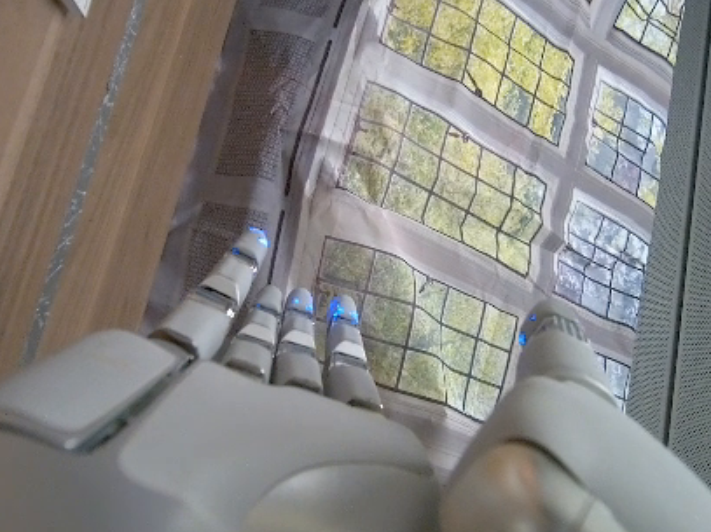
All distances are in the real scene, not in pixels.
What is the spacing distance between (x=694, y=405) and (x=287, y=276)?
4.565 feet

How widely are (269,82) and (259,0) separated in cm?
13.6

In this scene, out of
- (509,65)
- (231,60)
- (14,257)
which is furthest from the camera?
(509,65)

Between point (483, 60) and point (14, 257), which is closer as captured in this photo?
point (14, 257)

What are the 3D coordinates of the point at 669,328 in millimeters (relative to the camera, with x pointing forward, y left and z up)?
(1358, -1069, -203)

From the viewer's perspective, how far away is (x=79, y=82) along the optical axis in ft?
0.822

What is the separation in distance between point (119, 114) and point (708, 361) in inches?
63.64

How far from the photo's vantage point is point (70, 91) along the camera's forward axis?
9.53 inches

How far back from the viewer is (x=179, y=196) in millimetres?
543

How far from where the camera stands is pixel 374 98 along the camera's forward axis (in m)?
0.572

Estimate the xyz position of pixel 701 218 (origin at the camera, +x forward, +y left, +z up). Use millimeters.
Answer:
(1371, -1161, 141)

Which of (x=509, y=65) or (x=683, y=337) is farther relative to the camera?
(x=683, y=337)

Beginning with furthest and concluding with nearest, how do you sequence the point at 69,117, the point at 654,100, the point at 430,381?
1. the point at 654,100
2. the point at 430,381
3. the point at 69,117

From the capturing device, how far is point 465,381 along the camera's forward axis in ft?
1.874

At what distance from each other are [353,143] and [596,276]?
49.1 cm

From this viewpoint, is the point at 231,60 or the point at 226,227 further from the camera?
the point at 231,60

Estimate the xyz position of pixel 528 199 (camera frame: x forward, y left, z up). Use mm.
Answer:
(653, -280, 98)

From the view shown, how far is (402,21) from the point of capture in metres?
0.619

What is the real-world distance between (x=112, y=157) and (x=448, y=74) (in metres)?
0.493

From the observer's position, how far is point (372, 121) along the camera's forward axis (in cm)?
56.4

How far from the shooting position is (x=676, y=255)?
4.611 ft

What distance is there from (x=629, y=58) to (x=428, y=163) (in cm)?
49.8

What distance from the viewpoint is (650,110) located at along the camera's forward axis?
780 millimetres
